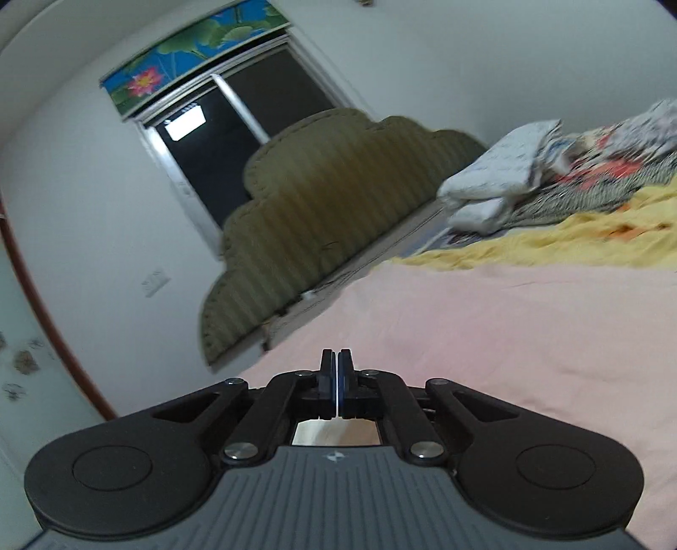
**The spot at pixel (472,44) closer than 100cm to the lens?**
Nope

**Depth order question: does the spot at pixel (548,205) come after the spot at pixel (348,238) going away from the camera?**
Nope

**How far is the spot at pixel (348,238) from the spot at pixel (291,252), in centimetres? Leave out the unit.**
31

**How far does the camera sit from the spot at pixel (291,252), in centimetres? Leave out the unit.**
161

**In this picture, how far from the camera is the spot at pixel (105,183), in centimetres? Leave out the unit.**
144

